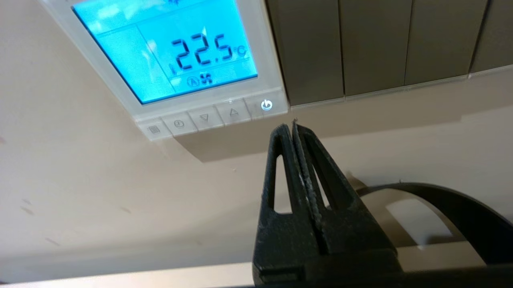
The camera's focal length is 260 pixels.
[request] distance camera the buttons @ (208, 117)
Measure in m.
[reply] 0.14 m.
